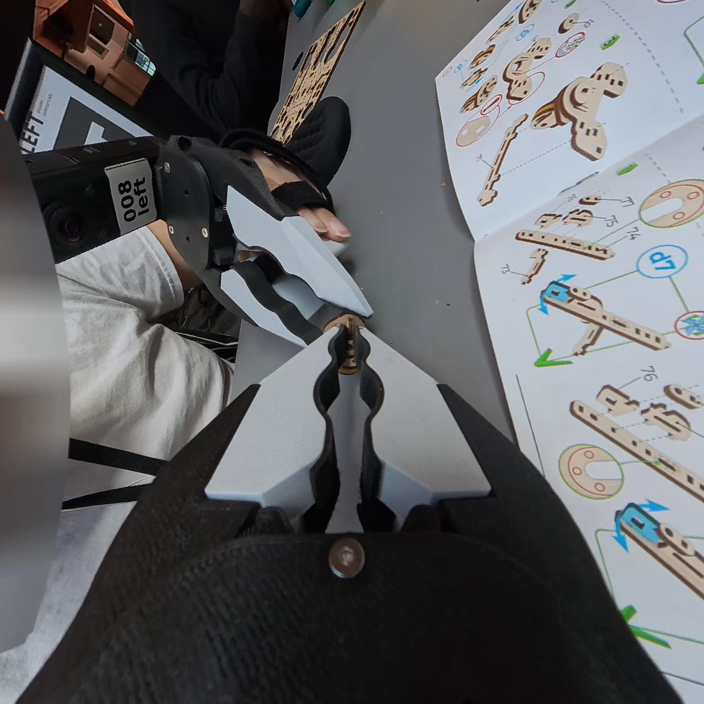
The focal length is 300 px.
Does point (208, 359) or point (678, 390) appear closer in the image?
point (678, 390)

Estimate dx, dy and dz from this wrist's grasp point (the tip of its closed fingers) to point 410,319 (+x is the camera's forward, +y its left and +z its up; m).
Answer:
(0.006, -0.033, 0.004)

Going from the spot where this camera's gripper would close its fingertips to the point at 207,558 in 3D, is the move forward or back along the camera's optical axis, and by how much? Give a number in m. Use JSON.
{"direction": "back", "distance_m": 0.103}

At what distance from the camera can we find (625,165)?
0.104m

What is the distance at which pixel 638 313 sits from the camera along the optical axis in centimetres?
8.8

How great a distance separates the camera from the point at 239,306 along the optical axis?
201mm

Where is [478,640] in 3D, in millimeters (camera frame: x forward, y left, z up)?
(41, -18, -41)

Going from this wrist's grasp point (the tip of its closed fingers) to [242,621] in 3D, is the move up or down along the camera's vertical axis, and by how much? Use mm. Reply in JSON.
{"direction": "down", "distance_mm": 53}

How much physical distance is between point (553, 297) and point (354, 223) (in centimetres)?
16.5

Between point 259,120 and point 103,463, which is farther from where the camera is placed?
point 259,120

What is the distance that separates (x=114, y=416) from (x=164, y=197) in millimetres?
214

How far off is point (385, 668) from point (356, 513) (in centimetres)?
11.5

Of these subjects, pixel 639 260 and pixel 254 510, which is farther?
pixel 639 260

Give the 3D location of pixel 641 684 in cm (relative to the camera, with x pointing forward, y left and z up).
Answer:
(4.1, -4.0, -4.6)

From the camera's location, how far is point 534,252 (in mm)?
114

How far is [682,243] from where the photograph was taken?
85 mm

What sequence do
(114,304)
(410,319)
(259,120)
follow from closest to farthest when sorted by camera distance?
1. (410,319)
2. (114,304)
3. (259,120)

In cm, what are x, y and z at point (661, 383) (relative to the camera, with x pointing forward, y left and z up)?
(8.1, -8.5, -0.9)

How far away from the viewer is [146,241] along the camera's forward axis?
1.156ft

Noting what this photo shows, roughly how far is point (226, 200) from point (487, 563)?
19.0 centimetres

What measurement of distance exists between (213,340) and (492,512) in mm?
619

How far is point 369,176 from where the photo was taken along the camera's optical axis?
0.234 meters

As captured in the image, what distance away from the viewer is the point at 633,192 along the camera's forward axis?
9.7 cm

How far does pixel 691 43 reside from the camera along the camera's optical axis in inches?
3.71

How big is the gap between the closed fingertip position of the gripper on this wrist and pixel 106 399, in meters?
0.271

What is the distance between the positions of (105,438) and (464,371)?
321mm

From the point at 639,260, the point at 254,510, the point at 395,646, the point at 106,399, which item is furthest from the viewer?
the point at 106,399
